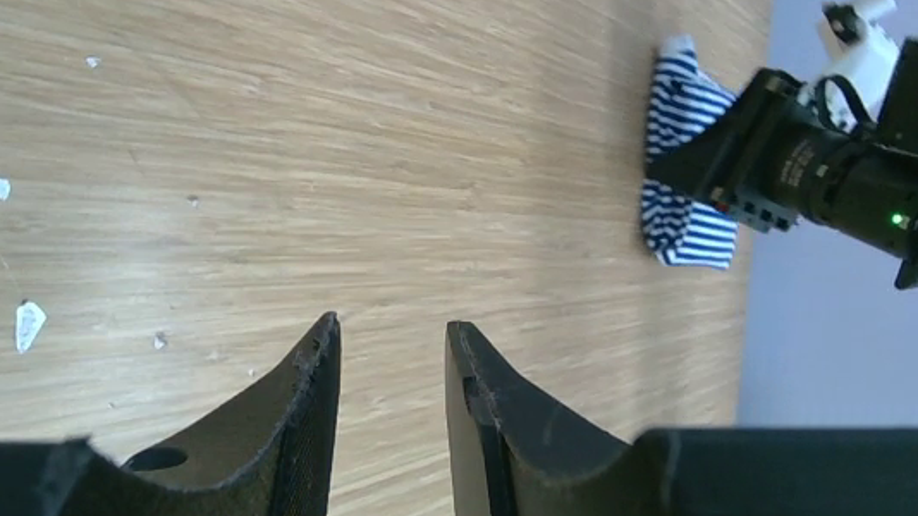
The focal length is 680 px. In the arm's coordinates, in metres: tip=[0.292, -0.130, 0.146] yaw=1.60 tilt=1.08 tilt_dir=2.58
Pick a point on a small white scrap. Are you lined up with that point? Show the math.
Small white scrap: at (28, 315)
Spot straight below the gripper: (125, 279)
Offset right in the image ≈ -0.032 m
Offset up in the image ≈ -0.009 m
Image right, in the arm's axes = (cos(yaw), sin(yaw)) = (cos(1.60), sin(1.60)) = (-0.029, 1.000)
Image up, in the arm's axes = (-sin(yaw), cos(yaw)) = (-1.000, -0.029)
Move = offset right · image right + offset up · image up = -0.032 · (-0.029, 1.000) + (-0.009) · (-1.000, -0.029) = (0.010, -0.032) m
New position = tip + move = (0.292, -0.130) + (0.010, -0.032) = (0.302, -0.162) m
Length of the move = √(0.010² + (-0.032)²) = 0.034 m
Lined up (within 0.02 m)? 0.034 ≥ 0.02, so no
